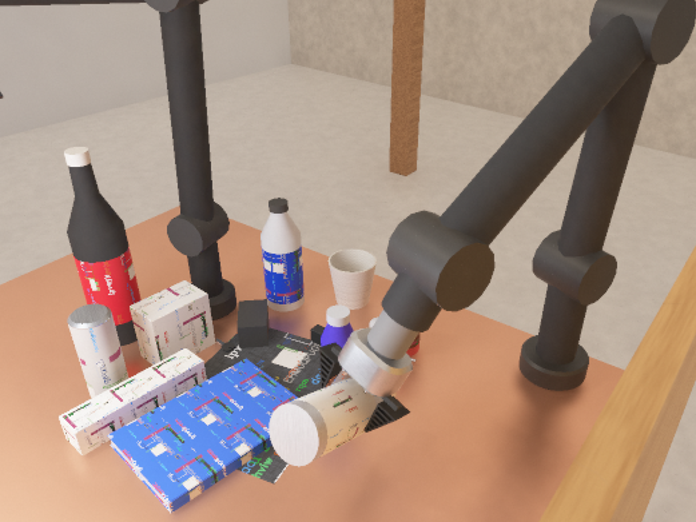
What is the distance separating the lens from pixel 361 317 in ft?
3.40

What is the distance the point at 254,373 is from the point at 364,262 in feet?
0.94

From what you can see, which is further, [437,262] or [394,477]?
[394,477]

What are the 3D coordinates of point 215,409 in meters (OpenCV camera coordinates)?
(-0.174, 0.196, 0.832)

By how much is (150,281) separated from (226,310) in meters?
0.19

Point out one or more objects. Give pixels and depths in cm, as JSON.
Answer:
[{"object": "can", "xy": [98, 347], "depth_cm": 82.1}, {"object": "box", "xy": [172, 322], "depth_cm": 90.5}, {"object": "bottle", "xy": [100, 247], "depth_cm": 89.3}]

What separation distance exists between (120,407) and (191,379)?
10.4 cm

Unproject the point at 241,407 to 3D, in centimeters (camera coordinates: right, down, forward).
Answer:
(-14.1, 19.5, 83.4)

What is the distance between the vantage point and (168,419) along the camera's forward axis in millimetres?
817

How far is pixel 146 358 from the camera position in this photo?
3.103ft

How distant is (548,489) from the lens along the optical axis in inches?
28.80

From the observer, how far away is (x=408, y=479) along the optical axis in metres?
0.75

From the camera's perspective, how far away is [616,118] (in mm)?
704

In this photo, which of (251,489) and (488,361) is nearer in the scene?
(251,489)

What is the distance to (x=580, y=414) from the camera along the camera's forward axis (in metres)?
0.84

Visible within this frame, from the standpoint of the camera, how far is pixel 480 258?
1.935ft

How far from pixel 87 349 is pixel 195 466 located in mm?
213
